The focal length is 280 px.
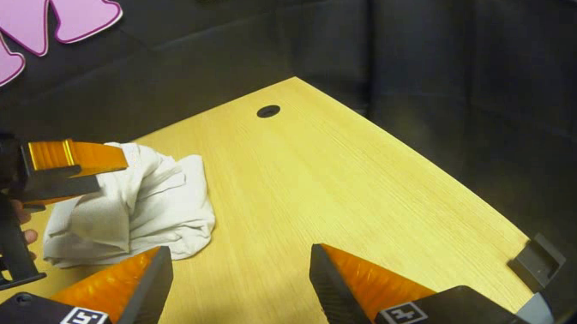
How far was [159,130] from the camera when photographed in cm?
66.1

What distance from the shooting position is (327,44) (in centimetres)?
66.9

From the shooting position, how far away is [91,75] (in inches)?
18.04

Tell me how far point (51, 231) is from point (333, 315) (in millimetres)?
444

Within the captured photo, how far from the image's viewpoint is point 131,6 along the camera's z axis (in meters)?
0.408

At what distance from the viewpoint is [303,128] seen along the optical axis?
1.756ft

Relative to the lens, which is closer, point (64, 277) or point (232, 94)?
point (64, 277)

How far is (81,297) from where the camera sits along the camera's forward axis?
0.077 m

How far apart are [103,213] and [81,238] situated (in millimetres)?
62

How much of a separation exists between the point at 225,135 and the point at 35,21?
513mm

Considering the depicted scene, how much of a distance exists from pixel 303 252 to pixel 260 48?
55.1cm

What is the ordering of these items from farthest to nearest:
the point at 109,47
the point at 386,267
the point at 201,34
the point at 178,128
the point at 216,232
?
the point at 178,128 > the point at 201,34 > the point at 109,47 > the point at 216,232 > the point at 386,267

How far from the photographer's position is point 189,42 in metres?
0.534

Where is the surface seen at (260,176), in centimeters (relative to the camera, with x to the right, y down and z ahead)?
(-4.5, 2.6, 44.7)

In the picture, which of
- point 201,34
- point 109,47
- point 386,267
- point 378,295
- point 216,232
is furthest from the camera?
point 201,34

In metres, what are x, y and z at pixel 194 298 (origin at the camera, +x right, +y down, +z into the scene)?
(-0.101, 0.190, 0.279)

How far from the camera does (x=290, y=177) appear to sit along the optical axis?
430mm

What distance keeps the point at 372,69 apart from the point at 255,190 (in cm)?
52.9

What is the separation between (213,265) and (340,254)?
23.2cm

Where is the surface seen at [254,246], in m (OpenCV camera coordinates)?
(-0.039, 0.123, 0.336)

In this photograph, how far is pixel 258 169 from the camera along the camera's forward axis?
0.462 metres

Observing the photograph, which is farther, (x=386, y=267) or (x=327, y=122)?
(x=327, y=122)
